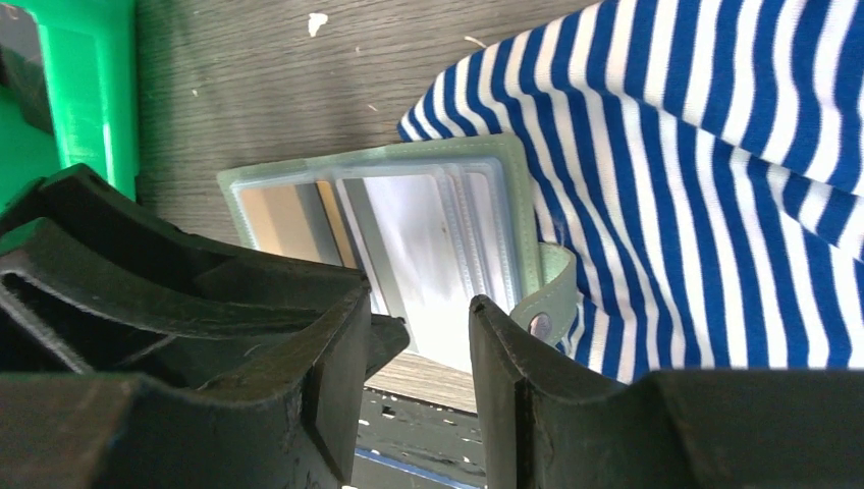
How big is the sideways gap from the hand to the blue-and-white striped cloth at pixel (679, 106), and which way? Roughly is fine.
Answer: I'd say 0.07 metres right.
